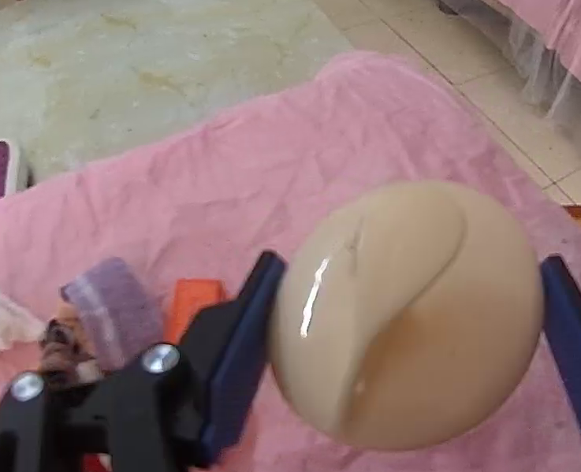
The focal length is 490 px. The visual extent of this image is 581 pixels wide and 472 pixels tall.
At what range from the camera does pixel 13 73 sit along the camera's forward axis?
6.109ft

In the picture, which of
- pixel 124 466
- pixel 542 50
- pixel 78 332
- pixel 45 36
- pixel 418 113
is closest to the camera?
pixel 124 466

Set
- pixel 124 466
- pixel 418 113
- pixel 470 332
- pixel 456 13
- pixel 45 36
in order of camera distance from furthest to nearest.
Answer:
pixel 45 36 > pixel 456 13 > pixel 418 113 > pixel 470 332 > pixel 124 466

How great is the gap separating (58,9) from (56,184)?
2.416 metres

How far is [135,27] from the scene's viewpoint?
194.8 cm

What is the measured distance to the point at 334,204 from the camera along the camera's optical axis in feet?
0.934

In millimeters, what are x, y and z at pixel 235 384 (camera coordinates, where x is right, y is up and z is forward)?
(-11, -28, 88)

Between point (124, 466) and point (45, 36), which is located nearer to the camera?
point (124, 466)

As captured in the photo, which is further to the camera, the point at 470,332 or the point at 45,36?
the point at 45,36

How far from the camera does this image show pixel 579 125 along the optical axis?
1.228 metres

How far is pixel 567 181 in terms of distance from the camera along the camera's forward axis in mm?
1211

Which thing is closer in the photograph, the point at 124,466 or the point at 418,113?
the point at 124,466

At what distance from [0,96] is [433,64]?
5.907ft

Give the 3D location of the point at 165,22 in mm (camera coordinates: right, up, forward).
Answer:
(-589, 892, 1941)

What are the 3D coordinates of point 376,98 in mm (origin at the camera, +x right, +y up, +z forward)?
(60, 98, 333)

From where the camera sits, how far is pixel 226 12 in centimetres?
192.8

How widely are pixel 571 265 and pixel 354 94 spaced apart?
192 millimetres

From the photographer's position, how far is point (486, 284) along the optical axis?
0.097 metres

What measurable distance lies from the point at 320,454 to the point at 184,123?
1.441 metres

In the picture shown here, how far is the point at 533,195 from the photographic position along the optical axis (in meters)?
0.271

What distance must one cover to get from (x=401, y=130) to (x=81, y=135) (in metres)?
1.506

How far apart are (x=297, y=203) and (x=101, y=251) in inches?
4.99

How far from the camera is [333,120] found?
1.067ft
